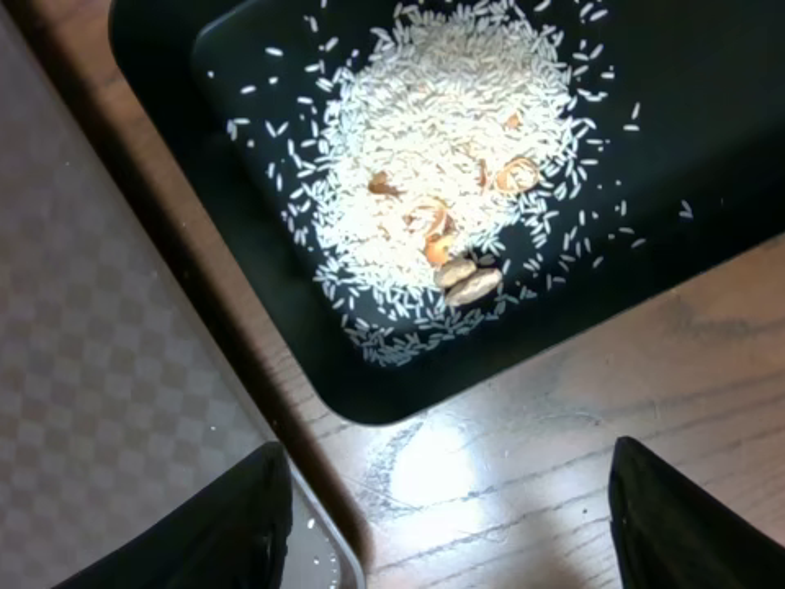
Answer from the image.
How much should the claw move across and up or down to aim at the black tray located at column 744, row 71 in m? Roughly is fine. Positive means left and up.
(-0.13, +0.06)
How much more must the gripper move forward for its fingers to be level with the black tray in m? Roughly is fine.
0.16
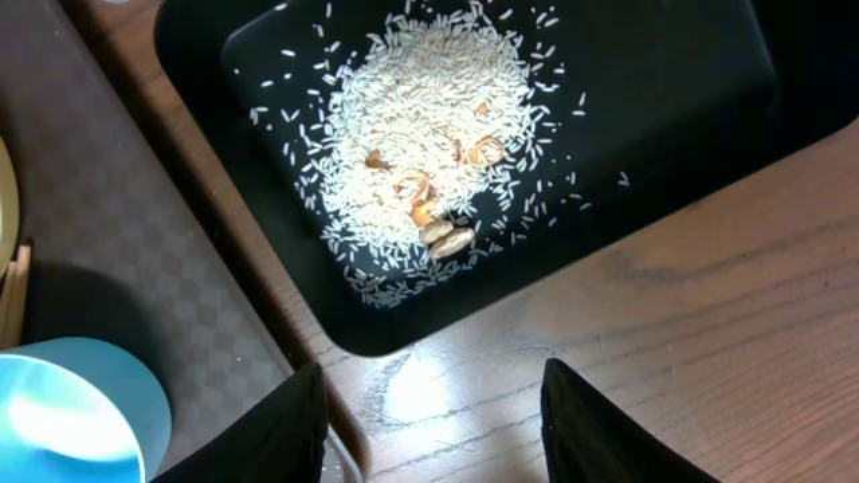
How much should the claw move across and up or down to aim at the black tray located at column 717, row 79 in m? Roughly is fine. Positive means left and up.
(-0.15, +0.05)
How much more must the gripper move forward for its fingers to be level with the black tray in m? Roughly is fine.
0.16
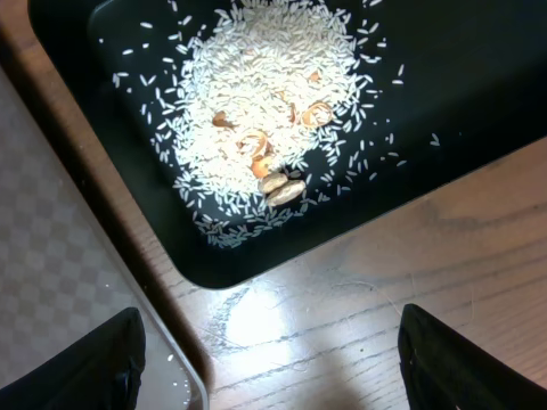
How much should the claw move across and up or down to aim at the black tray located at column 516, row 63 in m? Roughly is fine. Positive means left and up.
(-0.15, +0.06)
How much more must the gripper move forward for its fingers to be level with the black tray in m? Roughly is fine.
0.16
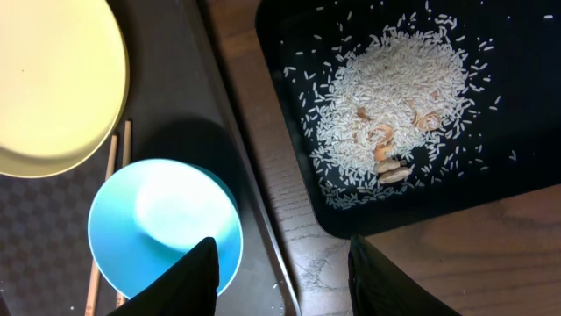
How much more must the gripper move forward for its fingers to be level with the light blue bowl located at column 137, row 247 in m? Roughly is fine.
0.12
